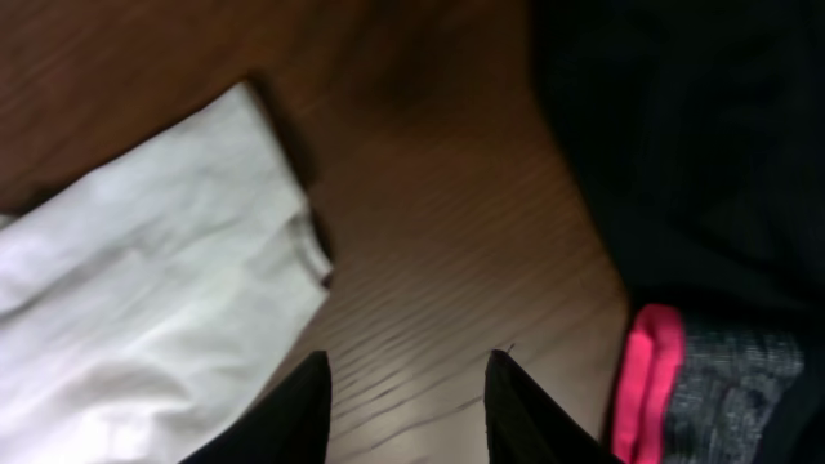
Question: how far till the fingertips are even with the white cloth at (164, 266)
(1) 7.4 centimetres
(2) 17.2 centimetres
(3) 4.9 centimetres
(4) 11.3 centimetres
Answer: 4

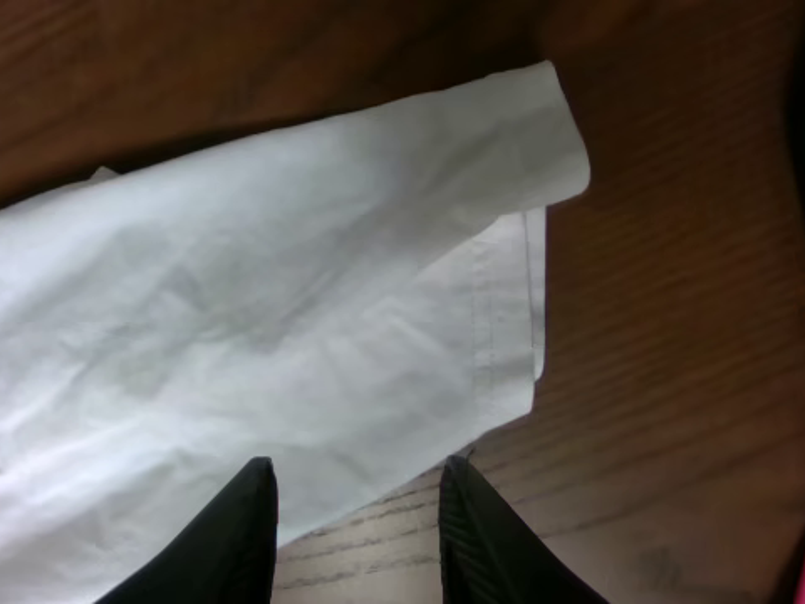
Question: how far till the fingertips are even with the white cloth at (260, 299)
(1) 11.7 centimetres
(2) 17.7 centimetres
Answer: 1

